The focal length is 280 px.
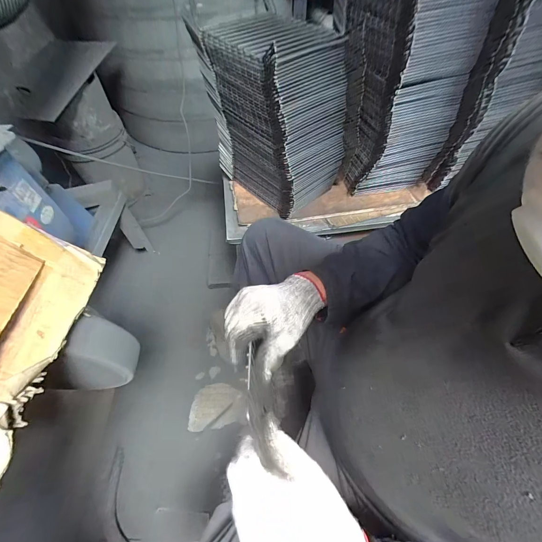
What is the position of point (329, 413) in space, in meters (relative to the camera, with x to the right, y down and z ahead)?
(0.087, 0.211, 0.413)

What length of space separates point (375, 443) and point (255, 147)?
60.2 cm

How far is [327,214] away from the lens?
2.475 ft

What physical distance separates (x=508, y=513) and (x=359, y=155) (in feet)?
2.432

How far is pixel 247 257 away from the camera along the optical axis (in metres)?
0.629

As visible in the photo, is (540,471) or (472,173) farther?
(472,173)

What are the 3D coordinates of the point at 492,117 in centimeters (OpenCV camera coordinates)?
(51.1, -35.5, 63.9)

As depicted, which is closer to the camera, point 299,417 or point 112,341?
point 112,341

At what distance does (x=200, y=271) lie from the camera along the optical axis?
4.389 feet

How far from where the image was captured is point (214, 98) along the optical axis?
628mm

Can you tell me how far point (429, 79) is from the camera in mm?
580

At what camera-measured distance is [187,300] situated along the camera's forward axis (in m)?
1.324

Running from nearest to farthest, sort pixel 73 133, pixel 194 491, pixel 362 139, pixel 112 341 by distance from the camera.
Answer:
pixel 112 341 → pixel 362 139 → pixel 194 491 → pixel 73 133

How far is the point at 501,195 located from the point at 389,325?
0.167m

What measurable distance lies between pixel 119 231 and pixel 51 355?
923 millimetres

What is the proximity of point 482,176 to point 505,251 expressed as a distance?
0.110m

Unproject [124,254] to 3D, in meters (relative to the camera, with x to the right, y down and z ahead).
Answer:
(-0.611, -0.071, 1.145)

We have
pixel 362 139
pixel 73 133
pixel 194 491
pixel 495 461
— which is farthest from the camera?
pixel 73 133

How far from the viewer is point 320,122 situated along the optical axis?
0.598 metres

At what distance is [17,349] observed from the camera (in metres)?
0.273

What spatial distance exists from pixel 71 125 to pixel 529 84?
1.442 metres

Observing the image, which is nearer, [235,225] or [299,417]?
[299,417]

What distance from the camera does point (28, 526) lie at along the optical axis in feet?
1.970
